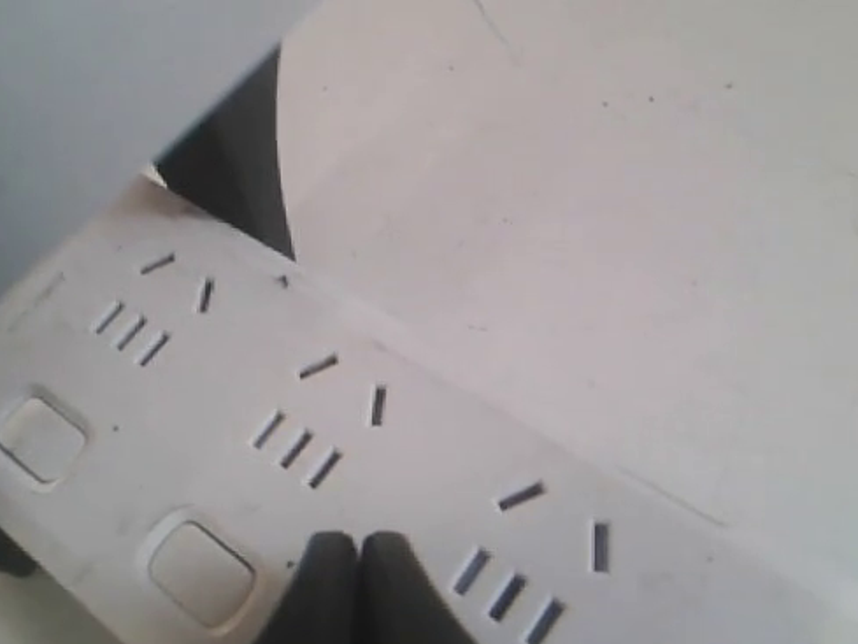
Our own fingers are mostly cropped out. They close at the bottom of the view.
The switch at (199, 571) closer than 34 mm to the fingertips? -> Yep.
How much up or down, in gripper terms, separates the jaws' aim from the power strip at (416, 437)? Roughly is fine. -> Up: 21 mm.
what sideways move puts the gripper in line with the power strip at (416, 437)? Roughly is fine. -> Right: 11 mm.
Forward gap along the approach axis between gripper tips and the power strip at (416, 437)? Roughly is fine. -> 13 mm.
